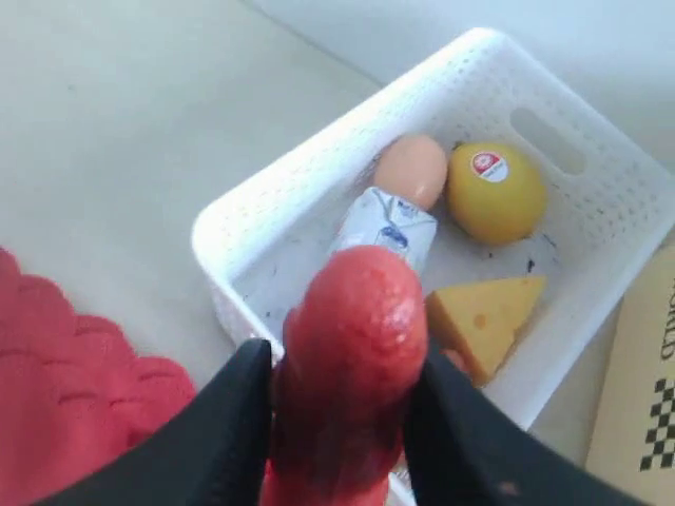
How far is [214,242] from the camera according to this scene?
0.724 feet

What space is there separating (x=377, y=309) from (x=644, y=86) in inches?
11.16

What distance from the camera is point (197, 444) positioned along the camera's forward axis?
0.233ft

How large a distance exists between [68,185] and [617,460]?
1.034 ft

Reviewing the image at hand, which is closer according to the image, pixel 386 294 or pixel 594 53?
pixel 386 294

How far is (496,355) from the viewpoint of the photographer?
26.5cm

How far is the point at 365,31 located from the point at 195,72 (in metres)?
0.12

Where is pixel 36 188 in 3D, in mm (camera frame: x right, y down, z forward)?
(-164, -24, 289)

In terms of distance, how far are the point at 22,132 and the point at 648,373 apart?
0.36 meters

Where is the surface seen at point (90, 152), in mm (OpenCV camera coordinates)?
(-143, -47, 305)

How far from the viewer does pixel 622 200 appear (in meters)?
0.29

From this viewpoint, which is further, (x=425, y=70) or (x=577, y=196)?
(x=577, y=196)

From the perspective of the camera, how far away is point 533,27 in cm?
30.0

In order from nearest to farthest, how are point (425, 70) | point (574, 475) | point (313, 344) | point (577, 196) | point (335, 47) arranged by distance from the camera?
point (574, 475) → point (313, 344) → point (425, 70) → point (577, 196) → point (335, 47)

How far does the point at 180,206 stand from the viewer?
303mm

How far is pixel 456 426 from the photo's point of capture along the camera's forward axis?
0.247 ft

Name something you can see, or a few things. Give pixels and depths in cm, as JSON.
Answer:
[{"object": "white lattice basket", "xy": [264, 201], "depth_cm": 23.6}, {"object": "small milk carton", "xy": [386, 228], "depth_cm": 26.4}, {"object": "egg", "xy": [412, 169], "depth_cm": 30.1}, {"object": "lemon", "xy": [495, 193], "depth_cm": 29.6}, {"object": "red sausage-like toy", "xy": [353, 328], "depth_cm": 8.3}, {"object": "cheese wedge", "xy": [480, 322], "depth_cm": 27.0}]

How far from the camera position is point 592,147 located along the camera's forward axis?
0.29m
